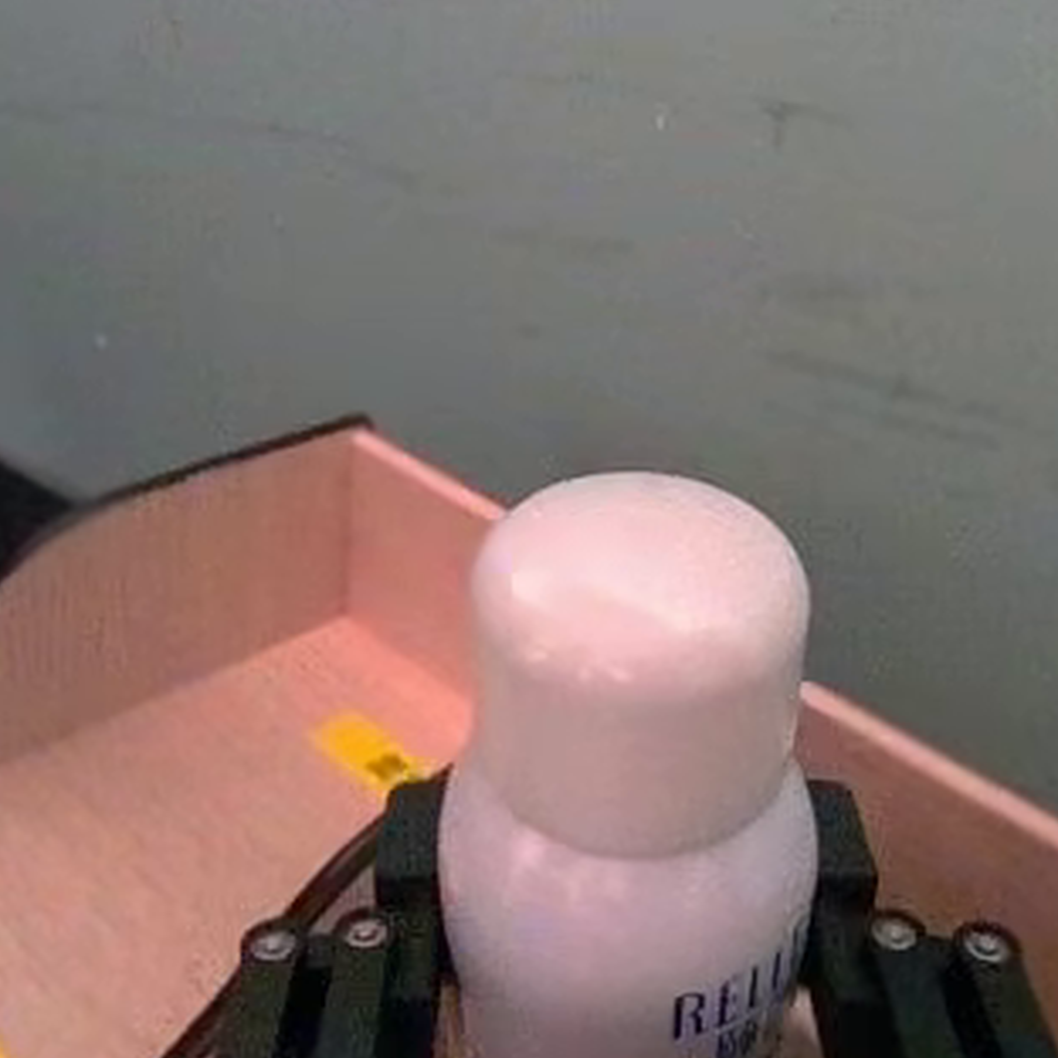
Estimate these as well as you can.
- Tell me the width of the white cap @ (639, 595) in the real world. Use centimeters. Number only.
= 3.0
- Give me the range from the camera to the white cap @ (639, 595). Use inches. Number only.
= 4.8
